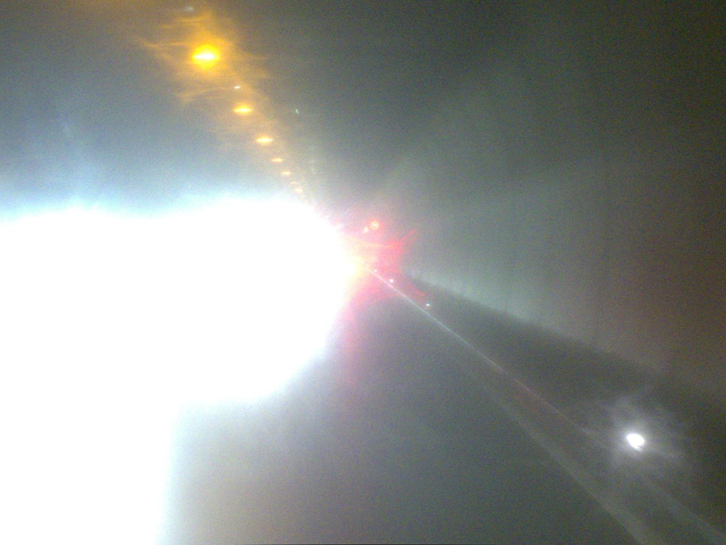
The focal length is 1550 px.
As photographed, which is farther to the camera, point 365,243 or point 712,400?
point 365,243

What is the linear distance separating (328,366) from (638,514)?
2224 centimetres

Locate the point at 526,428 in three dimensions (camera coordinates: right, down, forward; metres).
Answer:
(1.33, 1.26, 12.64)

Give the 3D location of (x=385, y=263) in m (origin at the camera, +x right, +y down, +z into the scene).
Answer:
(0.45, -0.18, 31.07)

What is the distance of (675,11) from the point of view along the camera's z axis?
49.6 ft

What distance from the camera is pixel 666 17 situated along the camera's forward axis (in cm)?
1532

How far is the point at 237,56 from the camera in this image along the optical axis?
28.8m

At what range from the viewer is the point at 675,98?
48.9ft

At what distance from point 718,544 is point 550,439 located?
4.79 m

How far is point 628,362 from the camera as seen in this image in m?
17.3

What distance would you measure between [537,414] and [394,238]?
17.7m

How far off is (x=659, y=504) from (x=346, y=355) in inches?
873

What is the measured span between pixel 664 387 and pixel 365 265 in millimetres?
16811

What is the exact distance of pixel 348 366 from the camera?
30.9 m

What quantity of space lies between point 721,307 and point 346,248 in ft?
60.0

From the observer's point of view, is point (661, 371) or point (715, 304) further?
point (661, 371)

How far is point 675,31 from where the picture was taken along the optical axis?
1507 centimetres

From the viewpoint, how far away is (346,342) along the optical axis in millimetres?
30967

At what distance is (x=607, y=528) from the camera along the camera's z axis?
9.00m

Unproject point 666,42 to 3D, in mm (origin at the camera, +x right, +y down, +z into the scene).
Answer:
(2974, -2235, 15222)

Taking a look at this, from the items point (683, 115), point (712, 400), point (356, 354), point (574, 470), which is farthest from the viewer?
point (356, 354)

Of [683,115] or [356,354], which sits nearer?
[683,115]

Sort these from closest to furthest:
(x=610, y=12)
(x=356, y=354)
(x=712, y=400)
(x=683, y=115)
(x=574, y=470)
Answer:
(x=574, y=470) → (x=712, y=400) → (x=683, y=115) → (x=610, y=12) → (x=356, y=354)
